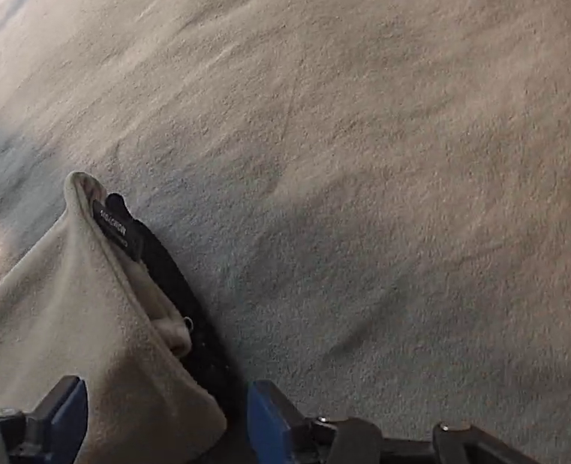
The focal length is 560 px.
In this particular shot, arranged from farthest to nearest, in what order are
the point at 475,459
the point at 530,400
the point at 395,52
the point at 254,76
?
the point at 254,76, the point at 395,52, the point at 530,400, the point at 475,459

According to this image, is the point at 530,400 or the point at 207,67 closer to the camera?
the point at 530,400

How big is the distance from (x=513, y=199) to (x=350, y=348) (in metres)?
0.076

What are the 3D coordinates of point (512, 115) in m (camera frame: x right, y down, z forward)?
(0.087, -0.043, 0.196)

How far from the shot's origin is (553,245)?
16.7 centimetres

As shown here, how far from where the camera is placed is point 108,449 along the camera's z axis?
0.142m

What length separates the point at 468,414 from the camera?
155 mm

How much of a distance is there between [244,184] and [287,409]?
0.148m

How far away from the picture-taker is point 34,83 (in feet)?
1.364

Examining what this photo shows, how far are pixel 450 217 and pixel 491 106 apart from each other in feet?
0.163

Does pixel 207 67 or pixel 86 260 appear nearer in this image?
pixel 86 260

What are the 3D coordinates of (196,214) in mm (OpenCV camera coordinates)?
(-40, -8, 250)

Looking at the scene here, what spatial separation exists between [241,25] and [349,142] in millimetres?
121

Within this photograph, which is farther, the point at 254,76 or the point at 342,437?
the point at 254,76

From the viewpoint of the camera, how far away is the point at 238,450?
6.67 inches

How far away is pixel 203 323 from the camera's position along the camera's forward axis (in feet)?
0.703

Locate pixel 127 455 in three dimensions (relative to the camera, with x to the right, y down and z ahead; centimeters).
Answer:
(-4.3, 6.4, 14.5)

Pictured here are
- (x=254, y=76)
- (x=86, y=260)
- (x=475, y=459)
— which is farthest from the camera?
(x=254, y=76)

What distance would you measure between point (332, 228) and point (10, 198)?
241 millimetres

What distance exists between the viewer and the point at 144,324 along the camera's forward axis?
15.2 cm

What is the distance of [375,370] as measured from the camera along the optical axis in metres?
0.178

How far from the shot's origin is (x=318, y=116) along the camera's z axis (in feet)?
0.800

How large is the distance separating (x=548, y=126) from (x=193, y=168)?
0.162 meters
